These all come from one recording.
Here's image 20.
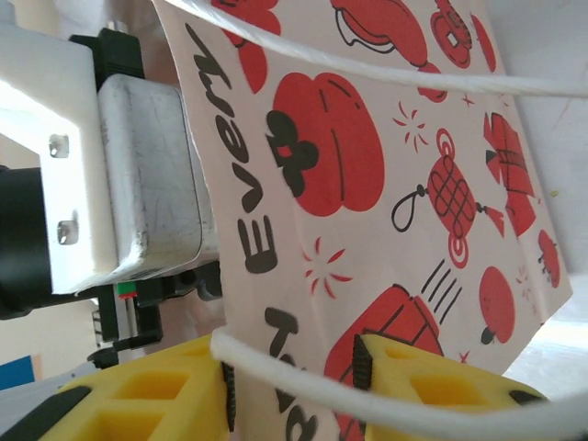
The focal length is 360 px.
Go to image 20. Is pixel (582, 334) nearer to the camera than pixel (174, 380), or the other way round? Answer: pixel (174, 380)
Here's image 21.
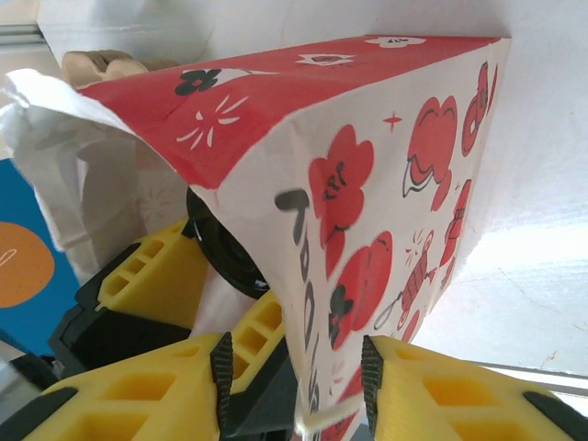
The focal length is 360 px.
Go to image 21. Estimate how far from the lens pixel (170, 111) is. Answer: around 9.5cm
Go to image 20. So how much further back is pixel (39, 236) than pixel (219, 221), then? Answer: around 4.8cm
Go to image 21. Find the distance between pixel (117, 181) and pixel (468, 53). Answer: around 17.8cm
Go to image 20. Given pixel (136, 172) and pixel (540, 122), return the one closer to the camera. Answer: pixel (136, 172)
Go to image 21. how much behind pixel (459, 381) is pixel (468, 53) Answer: around 10.3cm
